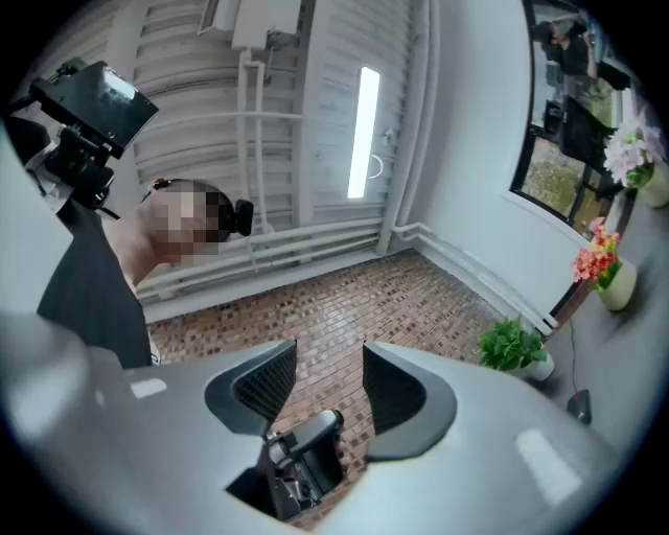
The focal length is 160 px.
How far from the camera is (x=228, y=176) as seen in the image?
1.294 meters

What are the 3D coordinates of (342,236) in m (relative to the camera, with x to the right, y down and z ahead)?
(0.111, -0.343, 1.930)

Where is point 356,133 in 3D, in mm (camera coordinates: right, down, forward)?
(202, -1123, 1118)

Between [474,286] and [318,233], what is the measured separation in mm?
2325

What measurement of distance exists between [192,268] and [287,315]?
1.021m

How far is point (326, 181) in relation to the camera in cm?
186.8

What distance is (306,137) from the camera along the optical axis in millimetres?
1215

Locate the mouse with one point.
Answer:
[580,406]

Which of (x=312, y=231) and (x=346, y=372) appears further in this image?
(x=312, y=231)

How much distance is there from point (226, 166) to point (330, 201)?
131.8 cm

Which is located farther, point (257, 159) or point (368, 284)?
point (368, 284)

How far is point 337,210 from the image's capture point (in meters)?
2.209

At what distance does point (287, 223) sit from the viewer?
194.7 centimetres

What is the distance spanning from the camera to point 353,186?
1416 mm

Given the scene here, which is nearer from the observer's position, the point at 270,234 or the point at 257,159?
the point at 257,159

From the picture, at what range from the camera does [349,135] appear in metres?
1.629

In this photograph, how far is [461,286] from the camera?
192.3cm

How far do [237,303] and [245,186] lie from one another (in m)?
1.114
